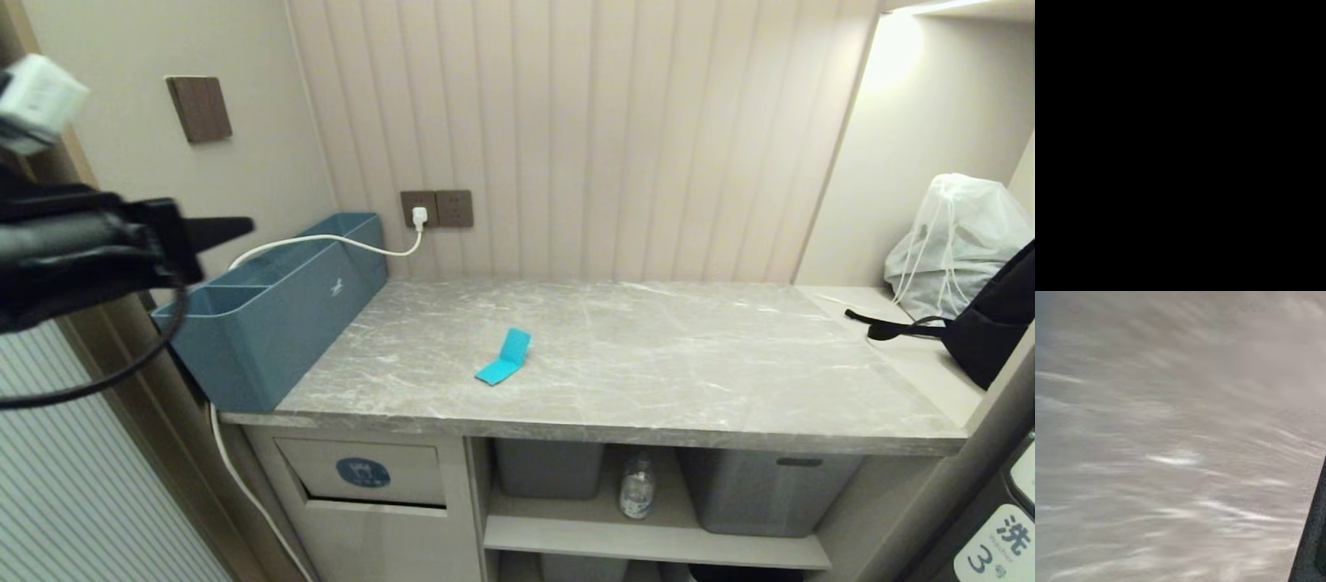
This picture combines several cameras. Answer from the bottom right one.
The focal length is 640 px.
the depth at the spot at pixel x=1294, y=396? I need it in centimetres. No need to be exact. 61 centimetres
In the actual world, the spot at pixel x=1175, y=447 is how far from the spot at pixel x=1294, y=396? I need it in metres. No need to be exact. 0.13 metres
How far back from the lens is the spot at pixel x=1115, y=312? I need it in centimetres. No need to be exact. 72 centimetres
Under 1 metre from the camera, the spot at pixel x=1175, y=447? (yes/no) Yes
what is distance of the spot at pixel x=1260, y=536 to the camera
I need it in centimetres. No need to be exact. 50 centimetres
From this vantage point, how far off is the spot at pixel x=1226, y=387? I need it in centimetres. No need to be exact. 63 centimetres
